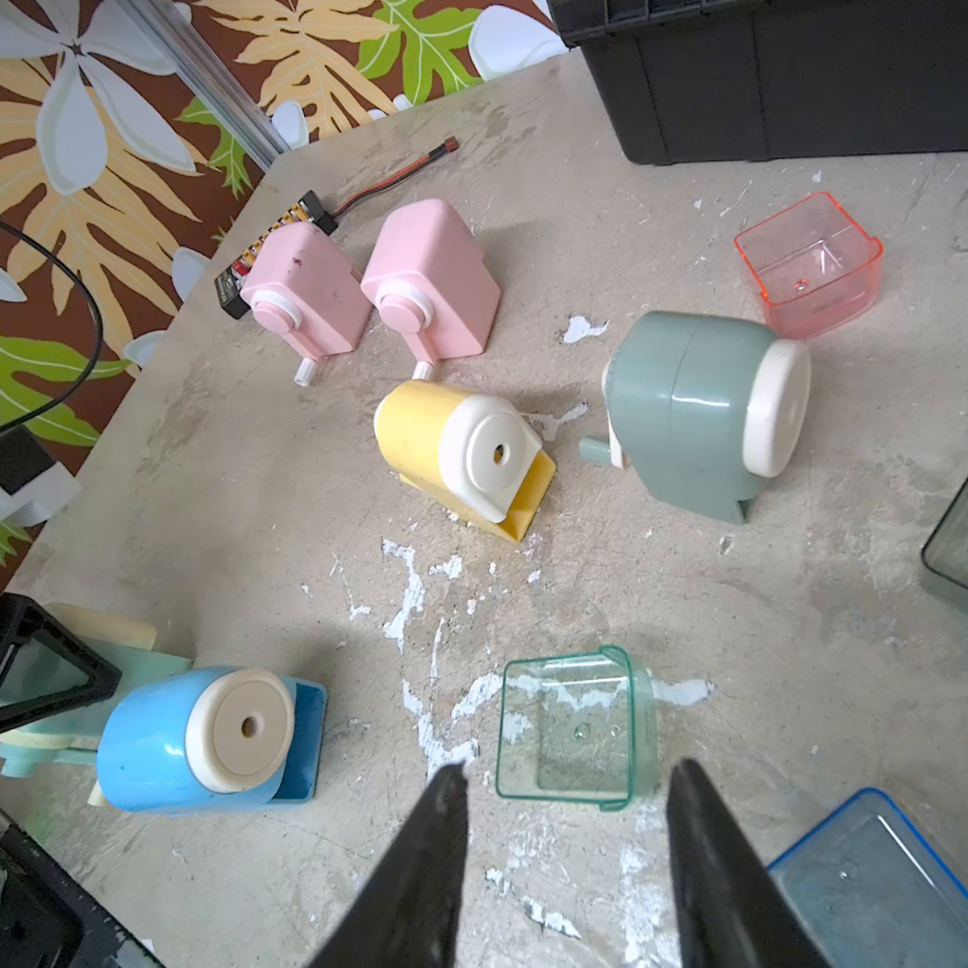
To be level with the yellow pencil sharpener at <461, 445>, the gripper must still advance 155 millimeters.
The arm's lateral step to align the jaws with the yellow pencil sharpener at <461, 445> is 46 millimeters left.
